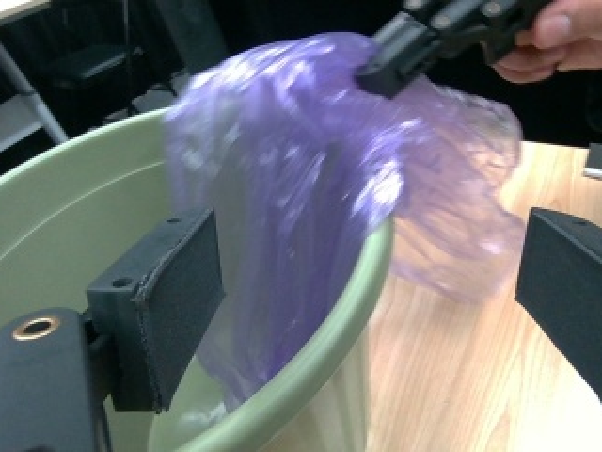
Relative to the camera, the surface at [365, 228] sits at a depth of 150 millimetres.
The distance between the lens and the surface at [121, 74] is 2098 millimetres.
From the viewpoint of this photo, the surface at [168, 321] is 79 millimetres away.
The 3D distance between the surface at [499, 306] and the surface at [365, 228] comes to 235 millimetres.
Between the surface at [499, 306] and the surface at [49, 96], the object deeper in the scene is the surface at [49, 96].
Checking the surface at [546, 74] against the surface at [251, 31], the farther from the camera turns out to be the surface at [251, 31].
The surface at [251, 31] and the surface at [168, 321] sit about 1557 millimetres from each other.
